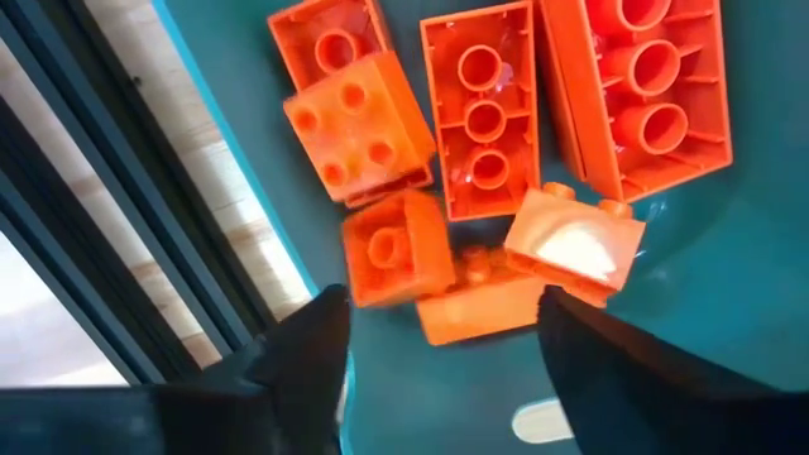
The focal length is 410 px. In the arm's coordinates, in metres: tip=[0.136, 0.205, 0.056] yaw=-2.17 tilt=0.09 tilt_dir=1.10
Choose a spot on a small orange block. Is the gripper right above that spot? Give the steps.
Small orange block: at (474, 303)
Going straight down, the gripper lands at: (446, 263)
Offset right in the image: about 0.010 m
Offset up in the image: about -0.016 m
Image right, in the arm's axes = (cos(yaw), sin(yaw)) = (cos(-2.17), sin(-2.17)) = (-0.564, -0.826)
Image up, in the arm's axes = (-sin(yaw), cos(yaw)) = (0.826, -0.564)
Move = offset right * image right + offset up * image up = 0.010 * (-0.564, -0.826) + (-0.016) * (0.826, -0.564) = (-0.019, 0.001) m
Target = tip + move = (0.136, 0.205) + (-0.019, 0.001) = (0.117, 0.206) m
Distance to move = sqrt((-0.019)^2 + 0.001^2) = 0.019 m
Lined up (within 0.02 m)? 0.019 < 0.02, so yes
